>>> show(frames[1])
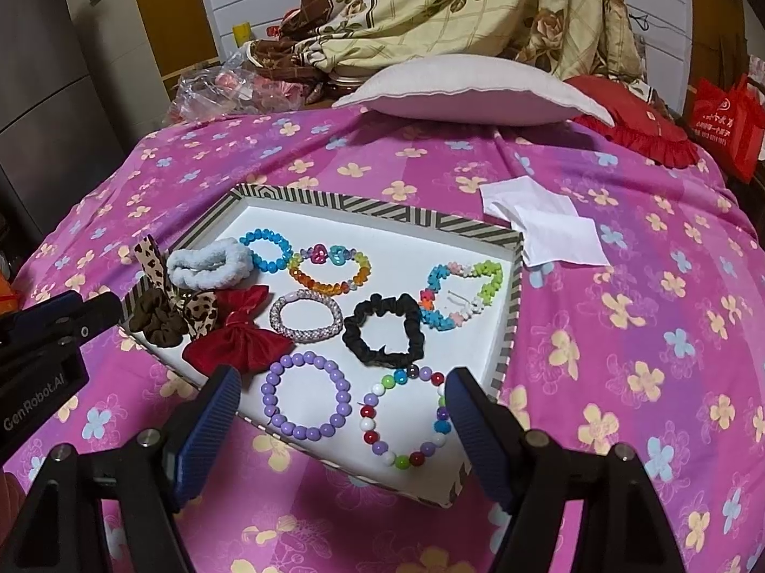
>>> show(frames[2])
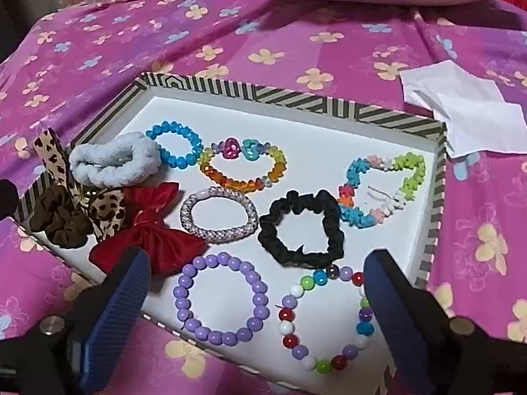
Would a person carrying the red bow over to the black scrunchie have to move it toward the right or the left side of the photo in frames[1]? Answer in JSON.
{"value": "right"}
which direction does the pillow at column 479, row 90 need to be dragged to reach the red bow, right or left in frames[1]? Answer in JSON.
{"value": "left"}
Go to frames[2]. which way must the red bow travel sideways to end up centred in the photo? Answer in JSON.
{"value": "right"}
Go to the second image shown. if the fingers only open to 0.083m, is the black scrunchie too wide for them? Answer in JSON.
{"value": false}
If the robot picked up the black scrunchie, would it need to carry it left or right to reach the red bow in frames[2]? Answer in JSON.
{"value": "left"}
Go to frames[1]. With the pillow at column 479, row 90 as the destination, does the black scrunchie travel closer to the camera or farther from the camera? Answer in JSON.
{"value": "farther"}
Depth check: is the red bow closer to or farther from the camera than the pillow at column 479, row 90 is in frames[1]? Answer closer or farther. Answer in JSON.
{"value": "closer"}
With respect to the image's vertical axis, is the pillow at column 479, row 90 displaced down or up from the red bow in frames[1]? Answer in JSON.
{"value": "up"}
